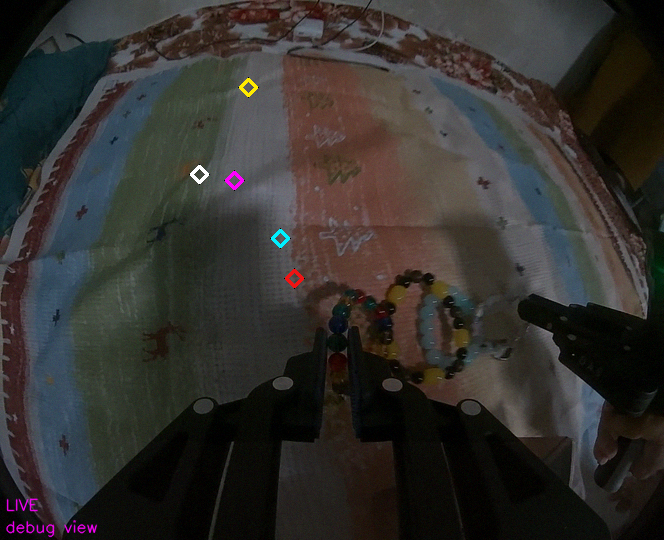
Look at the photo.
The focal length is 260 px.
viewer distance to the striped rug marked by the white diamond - 19 cm
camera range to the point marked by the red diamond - 18 cm
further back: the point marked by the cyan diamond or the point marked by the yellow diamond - the point marked by the yellow diamond
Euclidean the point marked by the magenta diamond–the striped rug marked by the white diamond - 4 cm
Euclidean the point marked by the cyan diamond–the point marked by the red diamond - 3 cm
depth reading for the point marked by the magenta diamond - 19 cm
